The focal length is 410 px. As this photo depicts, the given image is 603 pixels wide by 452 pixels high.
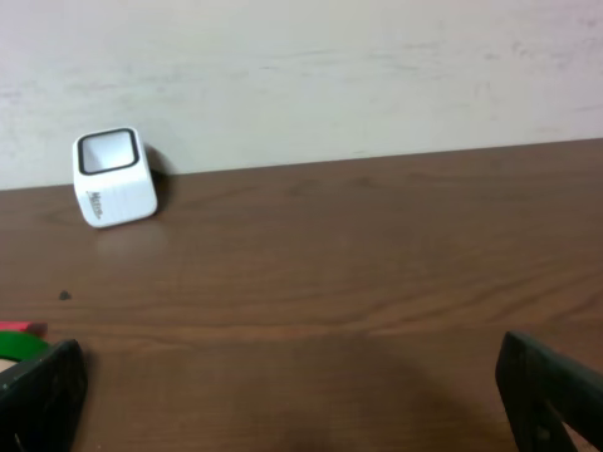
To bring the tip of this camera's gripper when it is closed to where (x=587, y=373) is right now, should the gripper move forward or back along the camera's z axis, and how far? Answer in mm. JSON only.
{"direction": "back", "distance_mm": 21}

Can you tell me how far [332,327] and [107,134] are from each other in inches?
15.37

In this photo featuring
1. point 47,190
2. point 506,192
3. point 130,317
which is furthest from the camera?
point 47,190

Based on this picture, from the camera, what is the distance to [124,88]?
0.54 m

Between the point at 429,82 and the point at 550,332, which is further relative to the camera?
the point at 429,82

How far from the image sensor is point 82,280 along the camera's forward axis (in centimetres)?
39.9

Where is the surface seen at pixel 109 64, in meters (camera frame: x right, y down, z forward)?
(-0.252, -0.212, 0.522)

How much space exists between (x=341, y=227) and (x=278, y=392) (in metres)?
0.21

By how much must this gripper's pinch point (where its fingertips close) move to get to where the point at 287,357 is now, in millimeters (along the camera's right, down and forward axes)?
(-7, 62, 204)

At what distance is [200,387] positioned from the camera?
0.922 feet

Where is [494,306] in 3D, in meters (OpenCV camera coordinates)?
(0.152, 0.064, 0.326)

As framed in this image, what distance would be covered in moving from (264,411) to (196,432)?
44 millimetres

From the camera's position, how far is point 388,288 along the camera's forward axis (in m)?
0.36

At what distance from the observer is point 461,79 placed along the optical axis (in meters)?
0.55

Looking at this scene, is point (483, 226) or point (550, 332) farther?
point (483, 226)

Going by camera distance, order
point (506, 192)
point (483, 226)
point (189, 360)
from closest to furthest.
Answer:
1. point (189, 360)
2. point (483, 226)
3. point (506, 192)

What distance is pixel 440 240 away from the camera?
1.343ft

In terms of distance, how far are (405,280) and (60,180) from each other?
1.748ft

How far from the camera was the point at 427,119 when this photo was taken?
0.58 m

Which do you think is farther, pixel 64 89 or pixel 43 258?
pixel 64 89

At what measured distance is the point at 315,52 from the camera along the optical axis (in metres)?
0.52

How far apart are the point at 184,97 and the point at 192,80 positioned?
0.085ft

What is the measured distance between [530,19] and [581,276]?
346 millimetres

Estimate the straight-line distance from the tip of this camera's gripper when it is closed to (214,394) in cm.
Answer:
20.5

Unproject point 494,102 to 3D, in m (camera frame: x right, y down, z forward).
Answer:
(0.264, -0.170, 0.566)

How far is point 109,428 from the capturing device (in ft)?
0.85

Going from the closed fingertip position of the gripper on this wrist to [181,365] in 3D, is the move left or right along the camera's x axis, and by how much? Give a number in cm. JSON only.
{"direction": "left", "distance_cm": 8.5}
